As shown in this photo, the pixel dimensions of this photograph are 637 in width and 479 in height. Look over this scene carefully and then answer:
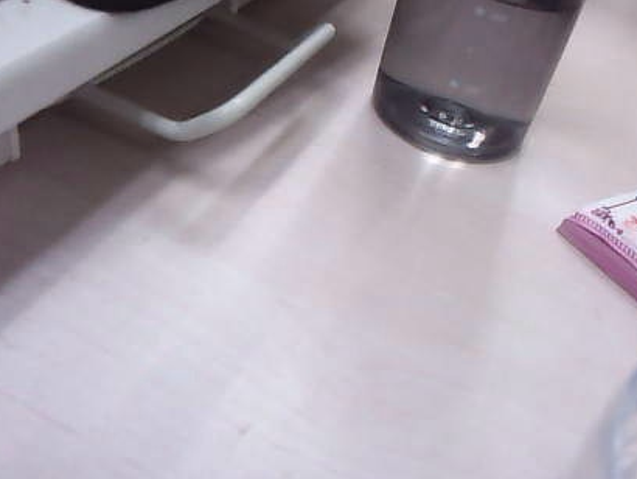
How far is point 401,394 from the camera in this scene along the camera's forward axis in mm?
196

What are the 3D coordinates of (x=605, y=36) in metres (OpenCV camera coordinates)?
(0.178, -0.126, 0.429)

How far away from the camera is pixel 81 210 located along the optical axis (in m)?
0.23

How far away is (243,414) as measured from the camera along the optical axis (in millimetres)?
183

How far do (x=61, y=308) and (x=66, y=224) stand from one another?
34mm

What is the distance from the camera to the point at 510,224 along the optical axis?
265 mm

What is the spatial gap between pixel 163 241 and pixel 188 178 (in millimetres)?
34

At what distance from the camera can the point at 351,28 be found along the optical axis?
14.27 inches

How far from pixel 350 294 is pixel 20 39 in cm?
11.4

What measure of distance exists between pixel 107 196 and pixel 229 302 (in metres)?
0.06

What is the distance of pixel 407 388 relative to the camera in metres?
0.20

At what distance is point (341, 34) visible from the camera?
1.166ft

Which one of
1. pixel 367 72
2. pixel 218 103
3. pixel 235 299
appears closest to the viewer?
pixel 235 299

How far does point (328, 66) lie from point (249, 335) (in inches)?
6.60

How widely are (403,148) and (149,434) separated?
16.3 cm

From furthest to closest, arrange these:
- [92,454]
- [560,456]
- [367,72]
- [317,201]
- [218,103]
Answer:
[367,72], [218,103], [317,201], [560,456], [92,454]

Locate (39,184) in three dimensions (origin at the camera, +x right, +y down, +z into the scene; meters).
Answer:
(-0.088, -0.017, 0.233)

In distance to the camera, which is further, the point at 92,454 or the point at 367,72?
the point at 367,72

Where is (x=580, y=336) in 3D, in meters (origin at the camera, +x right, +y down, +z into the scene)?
(0.086, 0.032, 0.226)

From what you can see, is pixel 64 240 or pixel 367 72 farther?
pixel 367 72

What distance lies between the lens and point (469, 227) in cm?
25.9

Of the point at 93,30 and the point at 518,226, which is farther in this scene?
the point at 518,226

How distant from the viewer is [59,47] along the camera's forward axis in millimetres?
188
